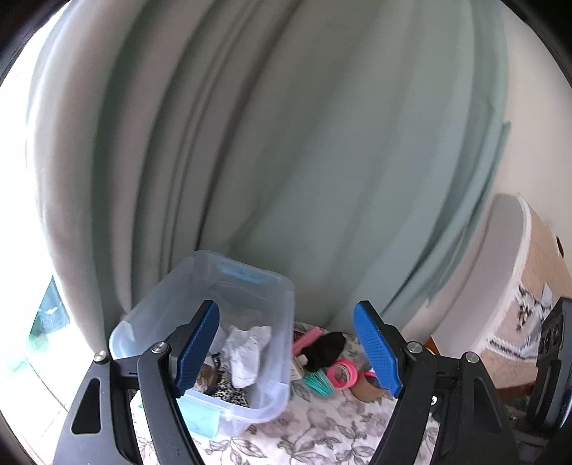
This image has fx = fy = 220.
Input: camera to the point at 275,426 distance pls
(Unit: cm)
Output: Around 27.4 centimeters
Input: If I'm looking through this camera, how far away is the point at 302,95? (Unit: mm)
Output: Around 342 millimeters
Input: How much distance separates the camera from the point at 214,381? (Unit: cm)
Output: Around 28.1 centimeters
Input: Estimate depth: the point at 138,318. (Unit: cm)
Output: Around 22.9 centimeters
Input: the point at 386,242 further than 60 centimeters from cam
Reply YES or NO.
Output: NO
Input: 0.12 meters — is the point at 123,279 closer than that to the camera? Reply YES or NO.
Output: NO
